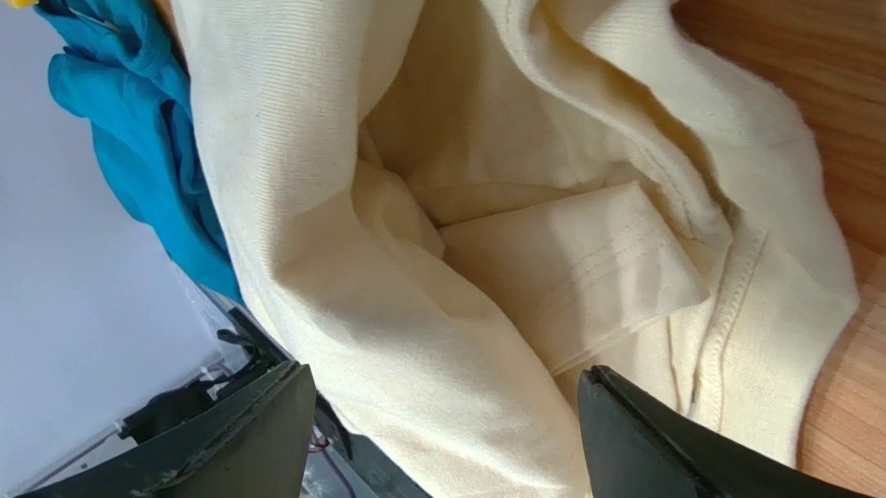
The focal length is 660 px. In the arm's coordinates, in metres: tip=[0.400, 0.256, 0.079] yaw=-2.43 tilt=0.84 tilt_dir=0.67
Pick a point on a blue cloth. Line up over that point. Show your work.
Blue cloth: at (124, 42)
Where the gripper would land: (608, 248)
Gap right in the image ≈ -0.344 m
Gap up in the image ≈ -0.065 m (as if seen from straight overhead; perspective puts the point's pixel above the landing spot)
Image right, in the arm's axes = (cos(yaw), sin(yaw)) = (cos(-2.43), sin(-2.43)) = (-0.757, -0.653)
Image up, in the arm's axes = (-sin(yaw), cos(yaw)) = (0.653, -0.757)
Move = gap right × image right + gap up × image up = -0.344 × (-0.757, -0.653) + (-0.065) × (0.653, -0.757) = (0.218, 0.274) m
New position = tip + move = (0.400, 0.256) + (0.218, 0.274) = (0.618, 0.530) m
Distance to move = √(0.218² + 0.274²) = 0.350 m
Already lined up (within 0.02 m)? 0.350 ≥ 0.02, so no
